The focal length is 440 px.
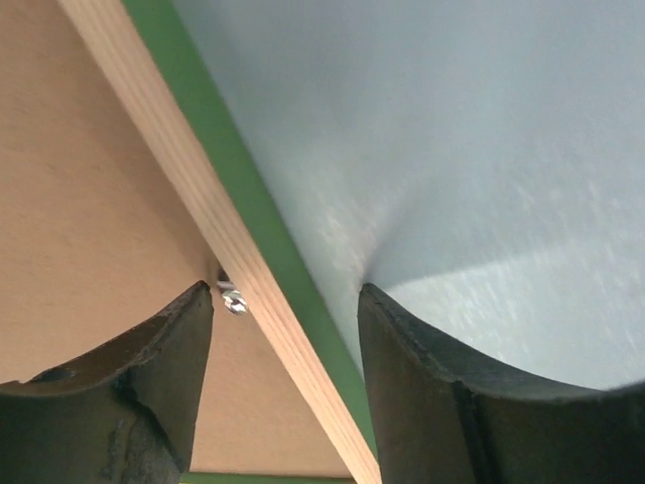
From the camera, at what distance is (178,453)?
0.326 feet

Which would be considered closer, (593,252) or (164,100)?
(164,100)

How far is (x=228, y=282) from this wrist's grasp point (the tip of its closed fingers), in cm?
2.1

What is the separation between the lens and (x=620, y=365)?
0.15m

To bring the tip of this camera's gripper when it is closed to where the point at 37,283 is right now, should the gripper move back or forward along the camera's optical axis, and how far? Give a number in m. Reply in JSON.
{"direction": "forward", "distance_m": 0.031}

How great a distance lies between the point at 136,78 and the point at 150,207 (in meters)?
0.05

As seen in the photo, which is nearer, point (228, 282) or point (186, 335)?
point (186, 335)

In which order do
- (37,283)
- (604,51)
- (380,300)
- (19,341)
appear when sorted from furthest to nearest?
(19,341)
(37,283)
(380,300)
(604,51)

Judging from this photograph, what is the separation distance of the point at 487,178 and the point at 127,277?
0.432 feet

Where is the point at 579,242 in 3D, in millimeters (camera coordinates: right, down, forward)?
(71, 0, 126)

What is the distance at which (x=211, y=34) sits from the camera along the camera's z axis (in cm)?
11.0

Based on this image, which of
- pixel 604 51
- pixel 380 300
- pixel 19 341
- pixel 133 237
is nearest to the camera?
pixel 604 51

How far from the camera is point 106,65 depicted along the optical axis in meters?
0.10

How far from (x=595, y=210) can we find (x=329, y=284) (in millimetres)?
81

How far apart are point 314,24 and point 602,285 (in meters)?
0.11

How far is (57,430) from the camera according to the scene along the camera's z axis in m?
0.05

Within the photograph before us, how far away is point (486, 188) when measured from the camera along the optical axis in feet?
0.40

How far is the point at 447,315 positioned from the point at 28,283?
17.5 cm

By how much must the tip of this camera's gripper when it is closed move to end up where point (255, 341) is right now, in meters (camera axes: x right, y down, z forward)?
(-0.013, 0.022, 0.021)

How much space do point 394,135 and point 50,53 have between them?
99mm

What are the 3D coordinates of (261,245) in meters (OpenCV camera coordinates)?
(-0.019, 0.001, 0.130)

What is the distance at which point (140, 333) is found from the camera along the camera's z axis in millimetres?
95

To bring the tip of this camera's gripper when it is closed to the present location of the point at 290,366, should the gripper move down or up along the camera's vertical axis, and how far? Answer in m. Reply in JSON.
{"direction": "down", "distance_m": 0.027}

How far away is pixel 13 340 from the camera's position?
0.21 metres

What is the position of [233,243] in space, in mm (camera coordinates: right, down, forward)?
(-27, 0, 128)

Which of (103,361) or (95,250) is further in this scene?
(95,250)

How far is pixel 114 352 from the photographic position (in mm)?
84
